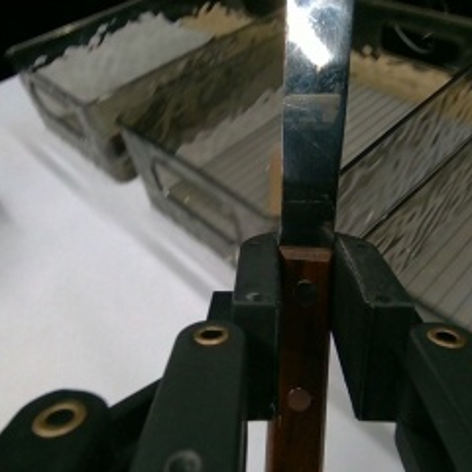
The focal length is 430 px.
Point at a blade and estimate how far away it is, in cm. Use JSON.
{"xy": [317, 44], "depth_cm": 7.9}
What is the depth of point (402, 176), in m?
0.295
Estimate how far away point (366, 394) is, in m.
0.074
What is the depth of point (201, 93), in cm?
32.8
